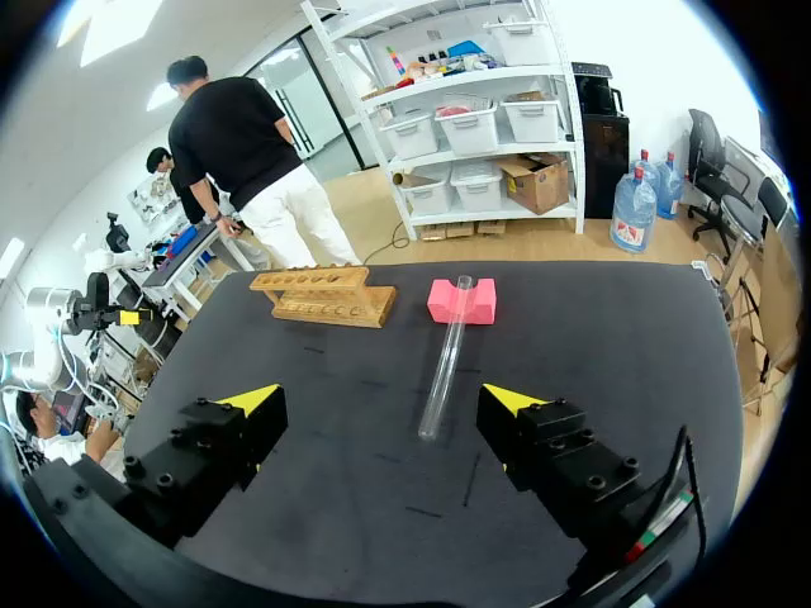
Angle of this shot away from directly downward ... 45 degrees
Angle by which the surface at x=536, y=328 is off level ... 0 degrees
